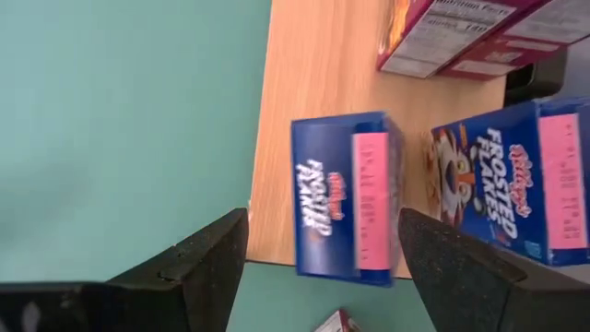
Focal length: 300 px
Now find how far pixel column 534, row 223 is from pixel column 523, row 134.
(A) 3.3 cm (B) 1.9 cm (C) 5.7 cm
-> (A) 3.3 cm
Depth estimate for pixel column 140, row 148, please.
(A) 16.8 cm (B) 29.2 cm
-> (B) 29.2 cm
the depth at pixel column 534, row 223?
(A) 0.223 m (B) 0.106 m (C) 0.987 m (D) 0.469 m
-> (B) 0.106 m
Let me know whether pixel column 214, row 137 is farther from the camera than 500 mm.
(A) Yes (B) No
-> (B) No
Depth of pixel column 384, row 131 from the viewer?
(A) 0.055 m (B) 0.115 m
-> (B) 0.115 m
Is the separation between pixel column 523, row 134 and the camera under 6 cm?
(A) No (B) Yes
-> (A) No
